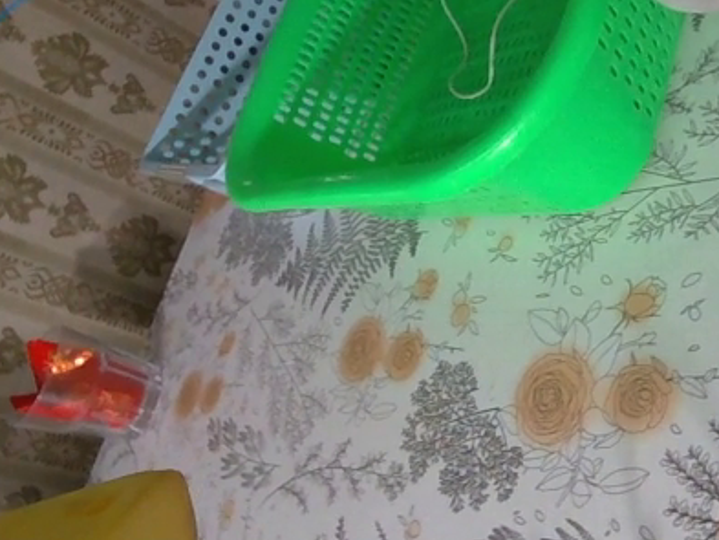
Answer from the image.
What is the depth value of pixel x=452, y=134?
417 millimetres

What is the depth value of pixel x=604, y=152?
270 millimetres

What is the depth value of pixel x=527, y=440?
295 millimetres

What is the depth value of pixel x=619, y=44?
254 millimetres

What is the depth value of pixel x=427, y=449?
341 millimetres

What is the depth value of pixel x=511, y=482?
294 millimetres

